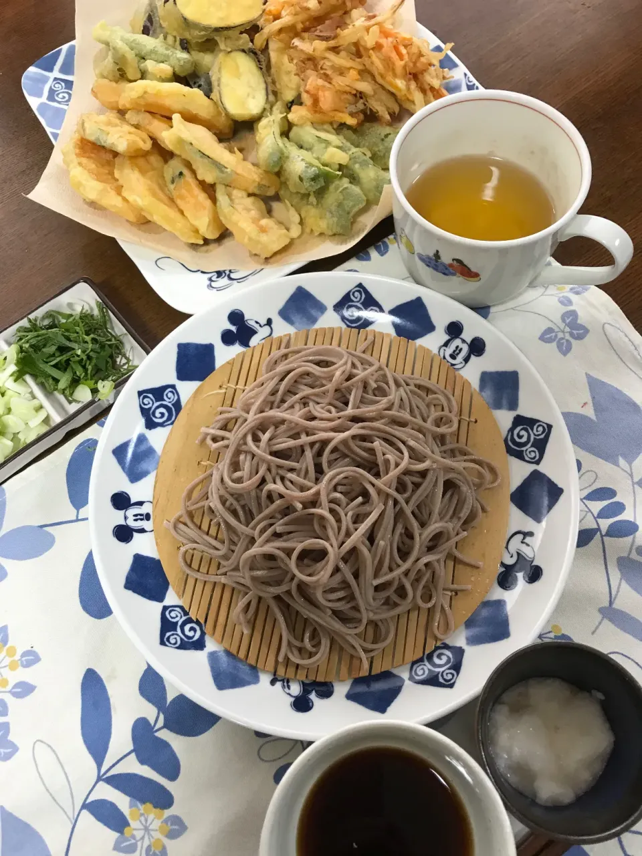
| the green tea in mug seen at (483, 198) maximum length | 7.7 cm |
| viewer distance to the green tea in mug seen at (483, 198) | 44.4 cm |
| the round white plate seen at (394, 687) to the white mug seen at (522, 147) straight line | 27.9 cm |
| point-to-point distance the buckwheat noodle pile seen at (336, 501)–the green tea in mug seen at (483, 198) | 18.3 cm |
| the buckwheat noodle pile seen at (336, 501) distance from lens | 40.1 cm |
